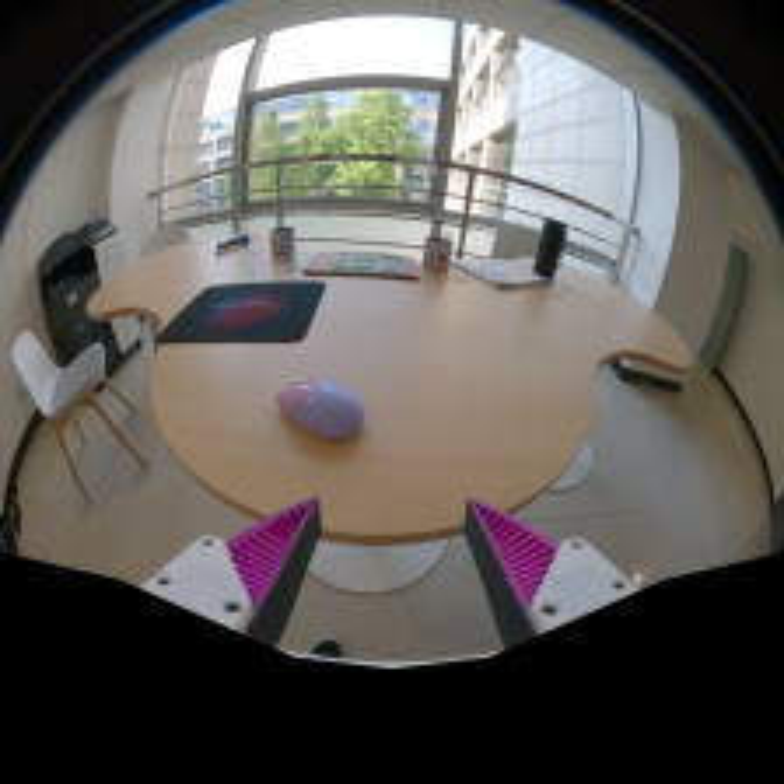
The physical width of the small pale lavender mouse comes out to 55 mm.
